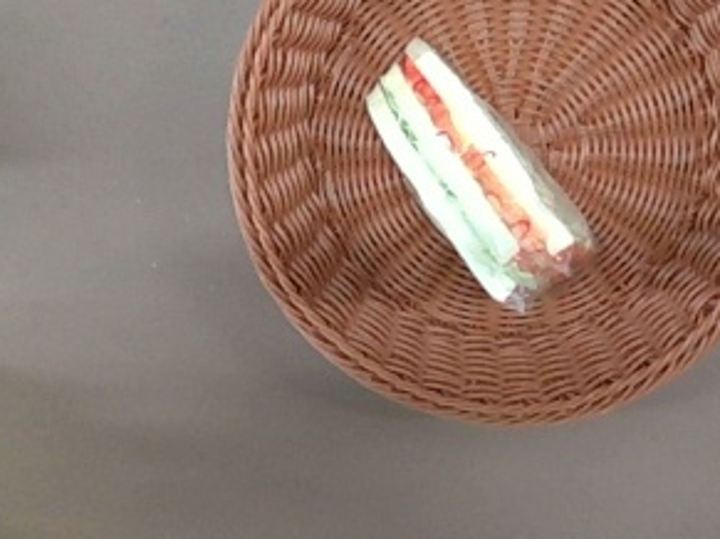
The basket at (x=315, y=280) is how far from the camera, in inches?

Somewhere near 20.9 in.

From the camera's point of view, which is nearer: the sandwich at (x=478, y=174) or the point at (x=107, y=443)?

I'd say the sandwich at (x=478, y=174).

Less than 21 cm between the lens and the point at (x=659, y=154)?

No.

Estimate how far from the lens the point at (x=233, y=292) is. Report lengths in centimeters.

Around 58.0 cm.

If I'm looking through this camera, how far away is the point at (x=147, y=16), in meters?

It's 0.548 m away.

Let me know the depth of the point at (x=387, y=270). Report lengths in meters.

Somewhere near 0.550 m.

